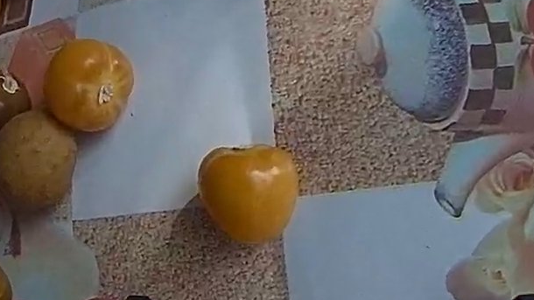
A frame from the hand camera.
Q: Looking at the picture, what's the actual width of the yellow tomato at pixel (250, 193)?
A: The yellow tomato at pixel (250, 193): about 0.9in.
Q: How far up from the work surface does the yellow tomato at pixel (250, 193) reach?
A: It's 0.8in tall.
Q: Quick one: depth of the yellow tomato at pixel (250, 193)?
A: It's 4.6in away.
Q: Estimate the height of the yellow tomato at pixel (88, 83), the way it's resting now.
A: It stands 0.8in high.
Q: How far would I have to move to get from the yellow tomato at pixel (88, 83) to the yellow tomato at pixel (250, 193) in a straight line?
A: I'd say 2.1in.
